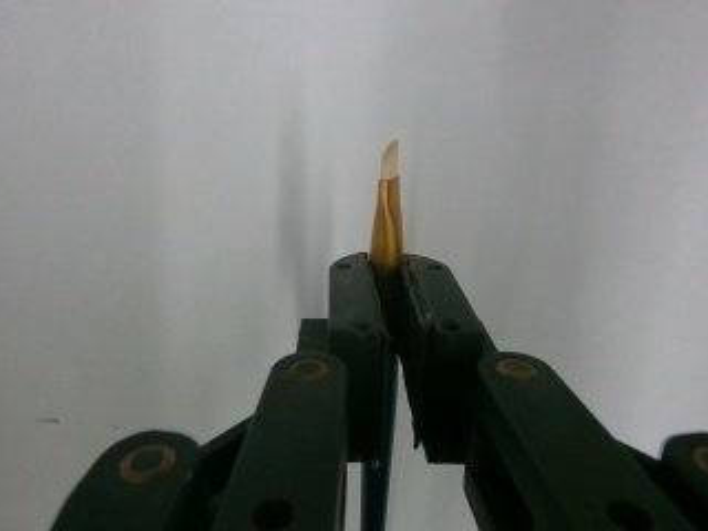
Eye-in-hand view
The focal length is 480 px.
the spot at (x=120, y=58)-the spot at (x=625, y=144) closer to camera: spot at (x=120, y=58)
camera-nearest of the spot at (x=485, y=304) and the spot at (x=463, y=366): spot at (x=463, y=366)
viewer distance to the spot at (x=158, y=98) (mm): 122
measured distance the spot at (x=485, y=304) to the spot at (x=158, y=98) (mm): 107
